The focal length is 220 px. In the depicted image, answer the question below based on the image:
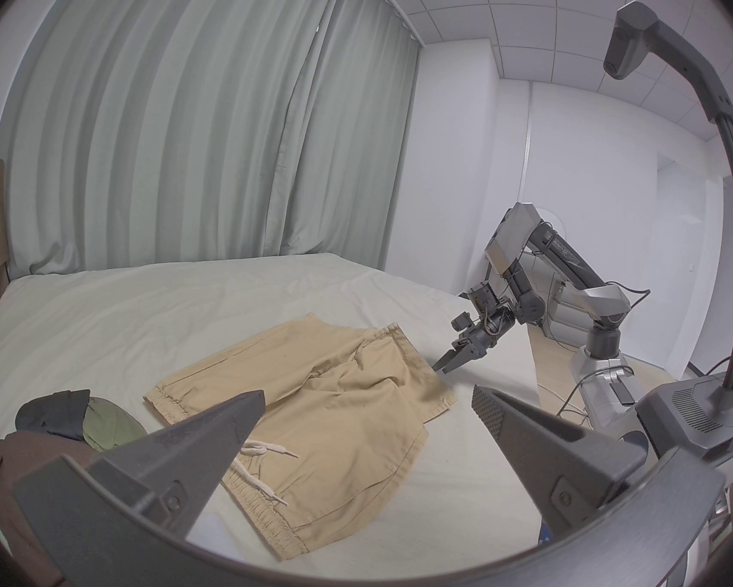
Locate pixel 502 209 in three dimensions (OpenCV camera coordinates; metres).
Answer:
(1.559, -0.938, 2.215)

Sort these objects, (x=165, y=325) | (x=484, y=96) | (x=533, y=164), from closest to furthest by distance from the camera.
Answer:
(x=165, y=325), (x=484, y=96), (x=533, y=164)

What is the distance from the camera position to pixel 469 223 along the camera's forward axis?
207.3 centimetres

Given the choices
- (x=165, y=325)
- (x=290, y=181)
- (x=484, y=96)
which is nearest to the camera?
(x=165, y=325)

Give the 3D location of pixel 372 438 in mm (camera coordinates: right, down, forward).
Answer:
(10, 226, 315)

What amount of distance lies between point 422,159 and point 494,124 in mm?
1092

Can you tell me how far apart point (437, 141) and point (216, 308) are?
7.789 feet

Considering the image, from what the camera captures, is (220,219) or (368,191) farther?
(368,191)

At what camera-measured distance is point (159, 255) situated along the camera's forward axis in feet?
2.72

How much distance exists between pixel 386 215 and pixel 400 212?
0.503 ft

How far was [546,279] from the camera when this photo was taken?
7.041 feet

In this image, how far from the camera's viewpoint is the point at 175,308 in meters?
0.52

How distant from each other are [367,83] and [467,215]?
1501mm

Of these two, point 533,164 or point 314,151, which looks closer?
point 314,151

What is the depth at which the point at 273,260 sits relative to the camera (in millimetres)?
1253

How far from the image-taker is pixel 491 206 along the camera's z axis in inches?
89.40

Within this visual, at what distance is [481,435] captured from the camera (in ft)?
1.12

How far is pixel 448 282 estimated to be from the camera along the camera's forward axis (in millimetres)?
2221

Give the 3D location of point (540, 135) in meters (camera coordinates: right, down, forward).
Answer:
(2.046, -1.808, 1.820)

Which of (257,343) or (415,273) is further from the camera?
(415,273)

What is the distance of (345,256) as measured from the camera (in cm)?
204.4

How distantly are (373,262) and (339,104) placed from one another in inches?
60.11

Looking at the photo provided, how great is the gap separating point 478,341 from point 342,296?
57.9 centimetres
